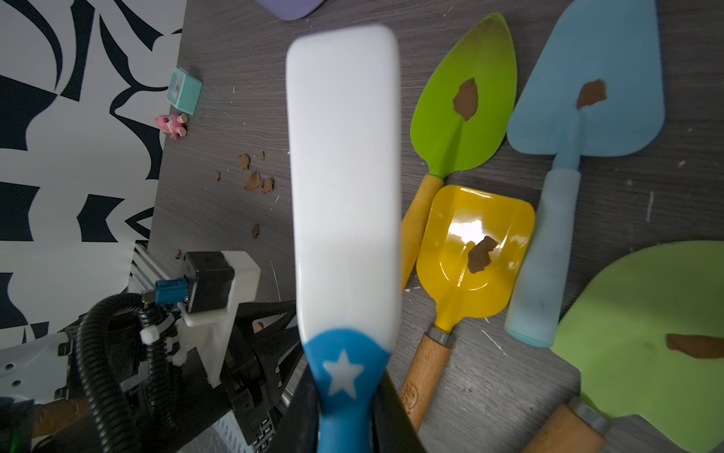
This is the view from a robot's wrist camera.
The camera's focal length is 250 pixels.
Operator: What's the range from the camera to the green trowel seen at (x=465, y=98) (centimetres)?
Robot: approx. 20.1 cm
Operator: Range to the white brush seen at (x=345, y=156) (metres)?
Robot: approx. 0.066 m
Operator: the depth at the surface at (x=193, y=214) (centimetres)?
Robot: approx. 45.7 cm
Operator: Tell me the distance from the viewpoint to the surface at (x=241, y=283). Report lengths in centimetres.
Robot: approx. 17.7 cm
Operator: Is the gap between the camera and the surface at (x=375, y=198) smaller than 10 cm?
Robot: yes
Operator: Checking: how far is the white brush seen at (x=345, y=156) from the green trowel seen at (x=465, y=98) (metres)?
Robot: approx. 0.182 m
